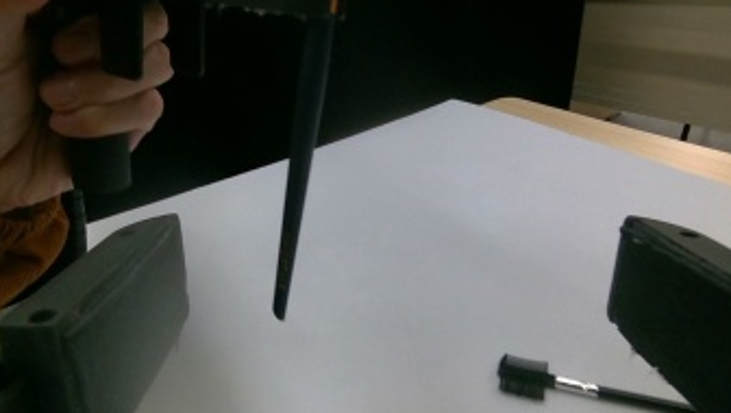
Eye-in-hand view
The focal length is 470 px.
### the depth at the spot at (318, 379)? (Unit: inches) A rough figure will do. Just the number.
11

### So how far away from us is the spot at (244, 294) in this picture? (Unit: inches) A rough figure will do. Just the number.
14

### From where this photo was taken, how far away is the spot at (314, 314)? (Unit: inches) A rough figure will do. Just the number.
13

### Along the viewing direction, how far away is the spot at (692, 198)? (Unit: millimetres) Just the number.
382

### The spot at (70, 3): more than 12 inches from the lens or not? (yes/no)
No

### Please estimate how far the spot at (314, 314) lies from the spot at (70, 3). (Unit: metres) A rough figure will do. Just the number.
0.23

